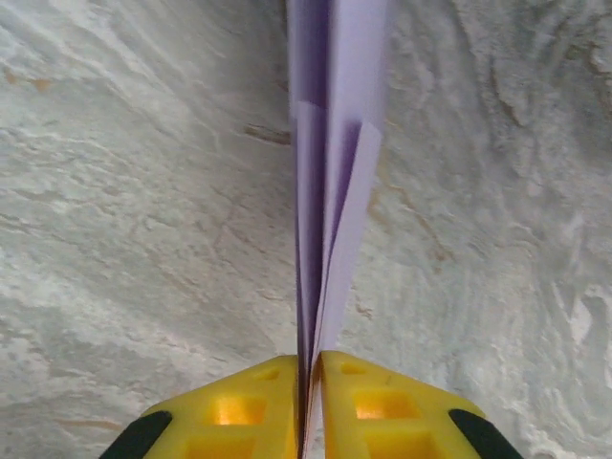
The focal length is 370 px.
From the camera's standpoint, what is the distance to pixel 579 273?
235mm

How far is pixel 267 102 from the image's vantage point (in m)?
0.142

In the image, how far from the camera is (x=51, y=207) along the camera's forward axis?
12.3cm

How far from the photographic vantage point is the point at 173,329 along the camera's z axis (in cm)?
14.7

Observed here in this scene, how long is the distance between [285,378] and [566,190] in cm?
21.5

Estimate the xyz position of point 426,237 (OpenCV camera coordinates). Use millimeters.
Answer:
(58, 4, 184)

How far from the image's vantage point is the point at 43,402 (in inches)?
5.29

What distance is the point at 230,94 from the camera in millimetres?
137

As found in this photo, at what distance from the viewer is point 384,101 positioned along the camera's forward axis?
0.525 feet

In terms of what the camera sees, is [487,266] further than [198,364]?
Yes

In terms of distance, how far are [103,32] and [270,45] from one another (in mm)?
55

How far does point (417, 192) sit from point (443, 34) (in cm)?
7.1

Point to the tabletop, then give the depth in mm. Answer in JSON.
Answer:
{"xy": [143, 191], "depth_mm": 133}

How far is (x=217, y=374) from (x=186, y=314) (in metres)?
0.031

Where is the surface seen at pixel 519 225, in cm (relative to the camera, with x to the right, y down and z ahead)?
(11.8, -0.3, 20.6)

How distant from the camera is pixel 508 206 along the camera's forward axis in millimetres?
200

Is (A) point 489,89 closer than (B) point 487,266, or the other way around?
(A) point 489,89

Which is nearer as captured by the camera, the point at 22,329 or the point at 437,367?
the point at 22,329
